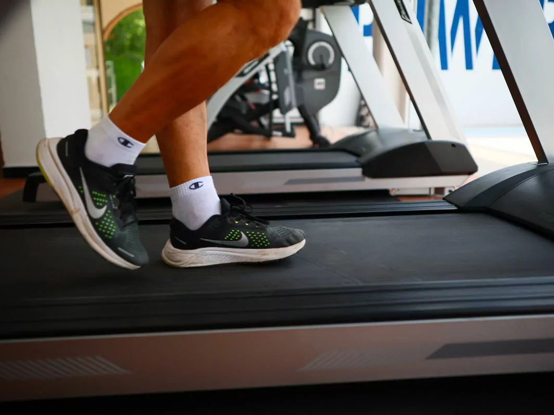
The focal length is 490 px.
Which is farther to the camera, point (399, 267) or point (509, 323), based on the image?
point (399, 267)

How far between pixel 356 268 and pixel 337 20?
8.59 ft

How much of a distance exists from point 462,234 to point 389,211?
13.0 inches

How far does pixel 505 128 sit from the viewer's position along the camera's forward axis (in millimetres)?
5045

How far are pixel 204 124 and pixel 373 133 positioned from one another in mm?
2193

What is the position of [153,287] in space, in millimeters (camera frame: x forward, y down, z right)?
(976, 162, -249)

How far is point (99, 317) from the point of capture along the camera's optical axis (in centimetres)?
86

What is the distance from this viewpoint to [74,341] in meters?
0.83

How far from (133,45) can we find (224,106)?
3929 mm

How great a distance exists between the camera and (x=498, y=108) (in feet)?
16.3

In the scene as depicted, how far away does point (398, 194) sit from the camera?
8.87 feet

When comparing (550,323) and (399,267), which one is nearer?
(550,323)

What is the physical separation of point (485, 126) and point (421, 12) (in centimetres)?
165

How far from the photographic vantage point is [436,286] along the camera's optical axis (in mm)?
974

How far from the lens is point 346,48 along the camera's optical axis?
3.32m

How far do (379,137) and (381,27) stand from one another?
66cm

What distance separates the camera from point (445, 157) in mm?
2500

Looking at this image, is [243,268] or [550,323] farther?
[243,268]

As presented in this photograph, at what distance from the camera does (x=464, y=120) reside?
199 inches

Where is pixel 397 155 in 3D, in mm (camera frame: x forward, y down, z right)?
(2530, -270, 626)

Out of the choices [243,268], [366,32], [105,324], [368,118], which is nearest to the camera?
[105,324]

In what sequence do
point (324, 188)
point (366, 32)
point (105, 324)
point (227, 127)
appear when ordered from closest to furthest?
point (105, 324)
point (324, 188)
point (227, 127)
point (366, 32)

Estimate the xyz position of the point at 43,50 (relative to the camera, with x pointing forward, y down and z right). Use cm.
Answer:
(322, -105, -156)
